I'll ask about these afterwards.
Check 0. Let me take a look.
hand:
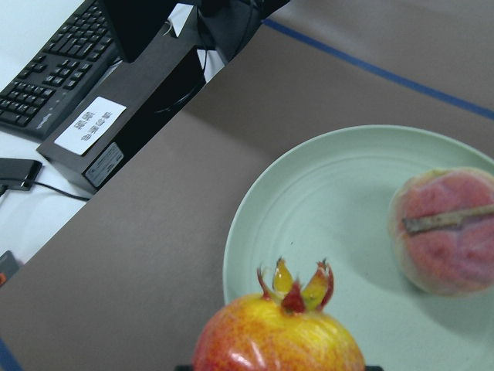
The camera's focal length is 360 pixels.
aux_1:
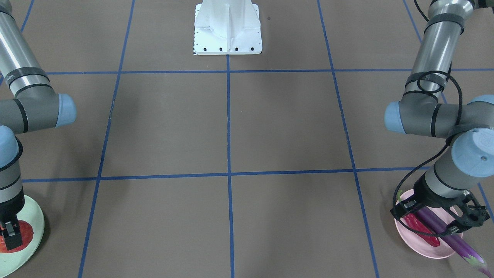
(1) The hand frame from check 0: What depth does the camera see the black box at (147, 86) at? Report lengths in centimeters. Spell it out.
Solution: forty-six centimetres
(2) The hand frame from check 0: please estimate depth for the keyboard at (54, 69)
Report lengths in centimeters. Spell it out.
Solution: fifty-seven centimetres
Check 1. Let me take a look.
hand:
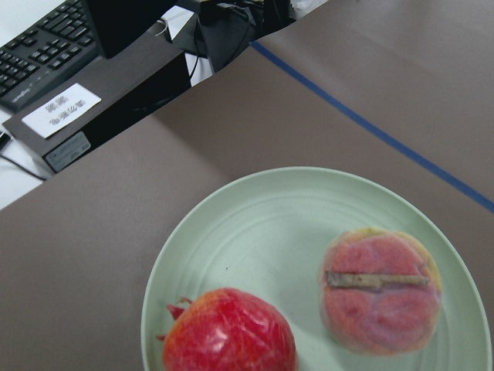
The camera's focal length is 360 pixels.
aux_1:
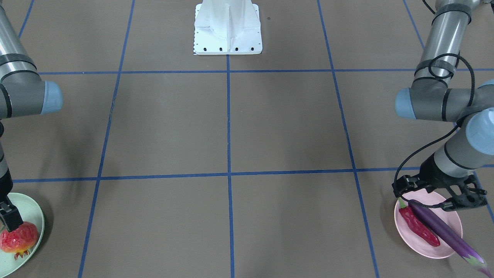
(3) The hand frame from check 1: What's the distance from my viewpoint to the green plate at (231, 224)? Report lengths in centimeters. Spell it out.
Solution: twenty-nine centimetres
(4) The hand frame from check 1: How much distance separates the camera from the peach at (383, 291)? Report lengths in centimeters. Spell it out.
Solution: twenty centimetres
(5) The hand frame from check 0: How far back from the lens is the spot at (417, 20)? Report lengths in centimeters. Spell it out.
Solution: forty-one centimetres
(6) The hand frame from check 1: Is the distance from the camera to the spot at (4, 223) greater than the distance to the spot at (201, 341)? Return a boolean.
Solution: true
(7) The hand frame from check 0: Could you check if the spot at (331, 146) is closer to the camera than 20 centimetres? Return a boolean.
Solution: false
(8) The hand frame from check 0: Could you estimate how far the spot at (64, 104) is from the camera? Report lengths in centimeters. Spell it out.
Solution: fifty-three centimetres
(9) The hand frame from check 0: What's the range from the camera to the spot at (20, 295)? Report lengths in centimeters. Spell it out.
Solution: thirty centimetres
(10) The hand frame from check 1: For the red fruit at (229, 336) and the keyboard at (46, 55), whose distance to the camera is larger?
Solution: the keyboard
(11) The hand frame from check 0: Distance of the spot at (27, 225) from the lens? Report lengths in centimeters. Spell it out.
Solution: forty-five centimetres
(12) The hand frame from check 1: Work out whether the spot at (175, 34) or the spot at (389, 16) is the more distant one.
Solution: the spot at (175, 34)
